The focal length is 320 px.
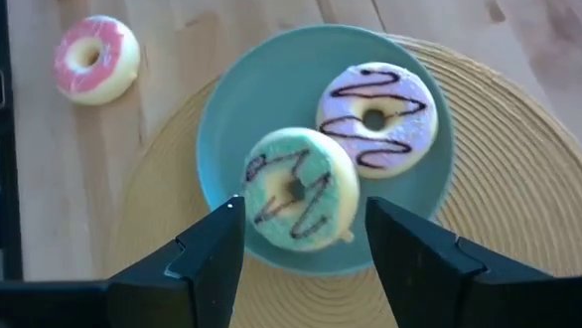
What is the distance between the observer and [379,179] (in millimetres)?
236

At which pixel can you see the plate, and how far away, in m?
(225, 121), 0.262 m

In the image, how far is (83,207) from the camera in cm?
28.2

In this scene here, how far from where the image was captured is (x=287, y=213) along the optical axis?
21.1 cm

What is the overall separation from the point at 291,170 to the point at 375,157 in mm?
56

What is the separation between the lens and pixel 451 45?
0.836 feet

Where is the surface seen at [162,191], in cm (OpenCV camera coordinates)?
(-10.9, 2.3, 27.1)

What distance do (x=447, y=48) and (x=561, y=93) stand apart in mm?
85

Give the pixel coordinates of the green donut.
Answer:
(299, 201)

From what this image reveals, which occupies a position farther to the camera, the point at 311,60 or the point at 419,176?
the point at 311,60

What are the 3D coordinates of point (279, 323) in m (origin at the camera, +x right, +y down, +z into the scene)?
(-0.009, 0.117, 0.238)

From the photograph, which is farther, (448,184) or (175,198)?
(175,198)

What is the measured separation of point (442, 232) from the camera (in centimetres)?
8.2

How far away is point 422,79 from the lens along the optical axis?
23.5cm

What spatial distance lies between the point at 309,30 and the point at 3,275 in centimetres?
34.4

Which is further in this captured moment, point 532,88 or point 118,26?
point 118,26

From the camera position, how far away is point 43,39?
0.324 metres

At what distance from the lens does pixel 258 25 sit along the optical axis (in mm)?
286

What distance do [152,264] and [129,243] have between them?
0.777ft

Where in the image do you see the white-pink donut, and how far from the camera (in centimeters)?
[377, 116], 23.2 centimeters
